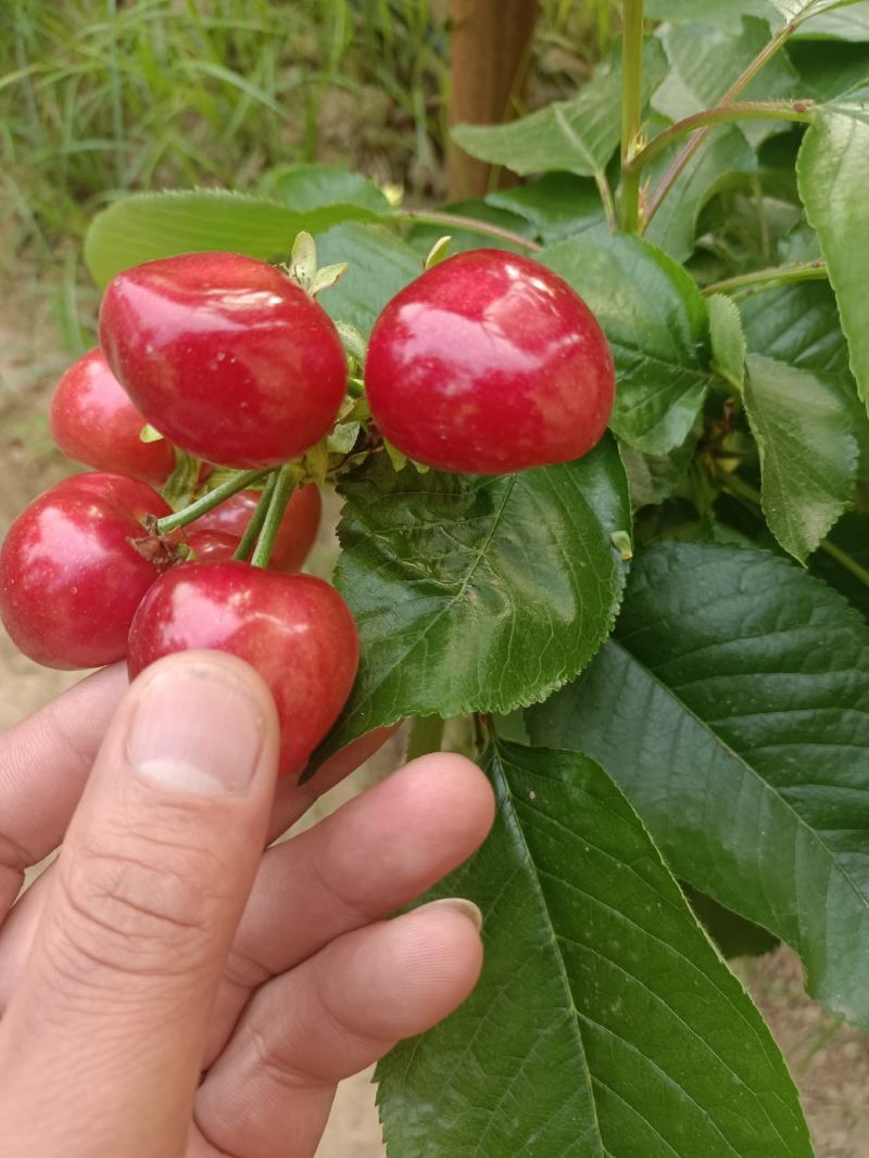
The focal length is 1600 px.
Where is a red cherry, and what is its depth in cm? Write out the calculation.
Location: (490, 367)
Endpoints: (367, 356), (613, 381)
Span in the image = √((613 - 367)² + (381 - 356)²) = 247 px
Real span ≈ 2.5 cm
Depth = focal length × real span / span in the image = 1600 × 2.5 / 247 = 16.2 cm
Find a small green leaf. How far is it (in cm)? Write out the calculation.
Location: (476, 585)
Endpoints: (328, 740), (627, 495)
Span in the image = √((627 - 328)² + (740 - 495)²) = 387 px
Real span ≈ 4.5 cm
Depth = focal length × real span / span in the image = 1600 × 4.5 / 387 = 18.6 cm
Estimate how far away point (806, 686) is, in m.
0.21
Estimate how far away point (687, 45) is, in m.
0.26
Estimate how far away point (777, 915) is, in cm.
20.5
